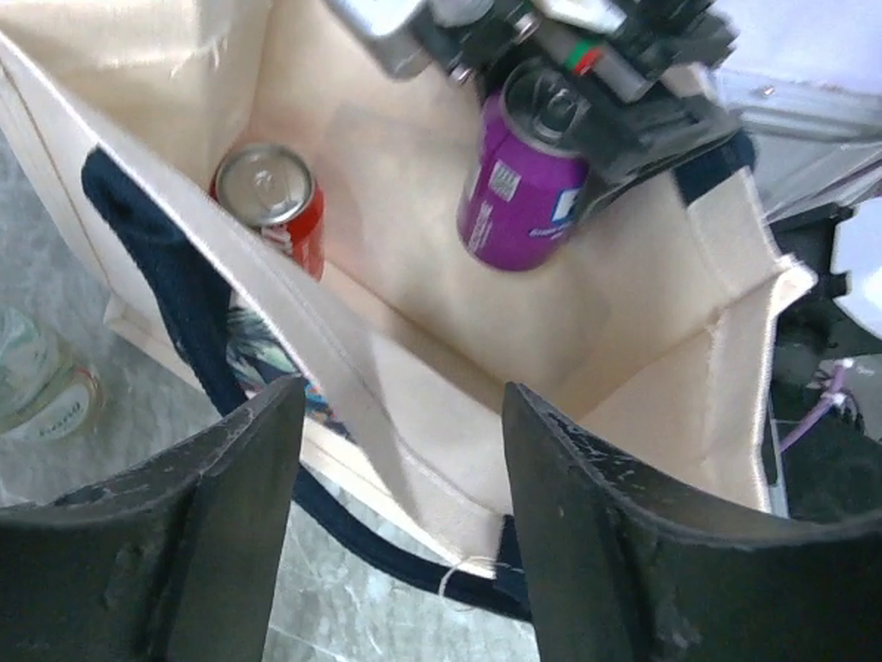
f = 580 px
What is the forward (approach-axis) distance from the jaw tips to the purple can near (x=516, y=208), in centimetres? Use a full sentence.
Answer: Along the tool axis, the purple can near (x=516, y=208) sits beyond the tool tip by 13.5 centimetres.
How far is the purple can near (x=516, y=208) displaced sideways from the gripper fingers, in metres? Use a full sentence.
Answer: I need to move sideways to line up with the purple can near (x=516, y=208), and the move is 0.048 metres right.
